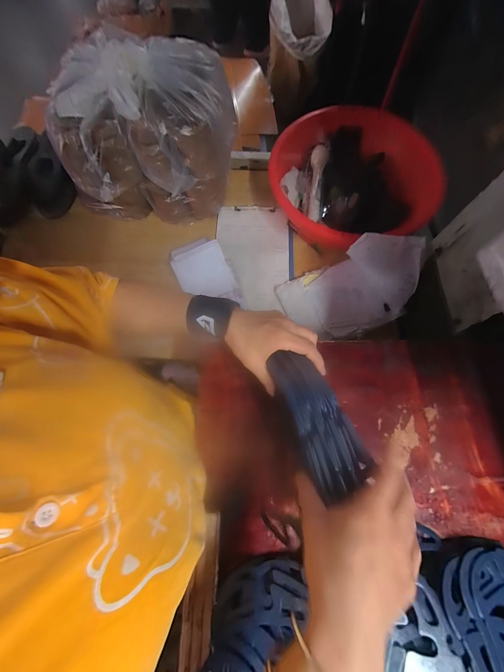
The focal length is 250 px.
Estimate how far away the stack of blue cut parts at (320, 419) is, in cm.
27.2
